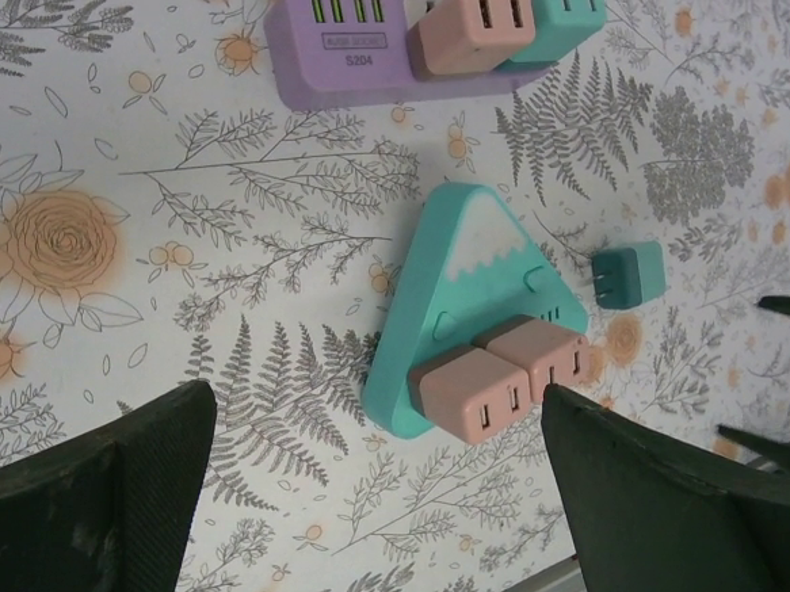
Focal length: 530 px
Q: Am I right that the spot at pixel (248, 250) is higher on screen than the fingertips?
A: Yes.
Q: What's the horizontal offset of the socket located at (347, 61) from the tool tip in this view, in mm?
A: For the socket located at (347, 61): 15mm to the left.
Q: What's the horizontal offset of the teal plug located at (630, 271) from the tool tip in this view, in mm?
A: For the teal plug located at (630, 271): 171mm to the right.
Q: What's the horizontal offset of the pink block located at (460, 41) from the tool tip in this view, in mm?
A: For the pink block located at (460, 41): 35mm to the right.
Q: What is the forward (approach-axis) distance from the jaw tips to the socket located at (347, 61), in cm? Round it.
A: The socket located at (347, 61) is 17cm ahead.
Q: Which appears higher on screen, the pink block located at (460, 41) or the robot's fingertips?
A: The pink block located at (460, 41) is higher in the picture.
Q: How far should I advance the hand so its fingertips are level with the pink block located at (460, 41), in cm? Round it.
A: Looks like 16cm.
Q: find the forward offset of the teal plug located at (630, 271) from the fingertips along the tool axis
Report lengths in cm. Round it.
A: Looks like 18cm.
